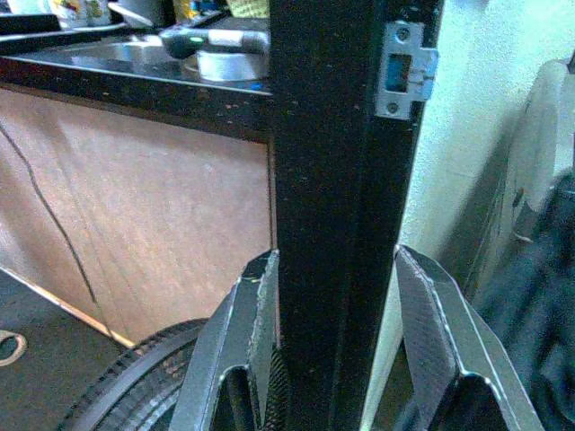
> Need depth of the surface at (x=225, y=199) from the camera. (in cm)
50.8 centimetres.
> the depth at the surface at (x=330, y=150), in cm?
It's about 31.9 centimetres away.
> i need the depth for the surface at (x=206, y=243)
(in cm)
The camera is 58.8 centimetres from the surface at (x=206, y=243).
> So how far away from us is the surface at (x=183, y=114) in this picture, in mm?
I'd say 456 millimetres.
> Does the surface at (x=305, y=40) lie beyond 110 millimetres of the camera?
Yep.
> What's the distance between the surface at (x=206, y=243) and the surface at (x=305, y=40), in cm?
Just about 38.4 centimetres.
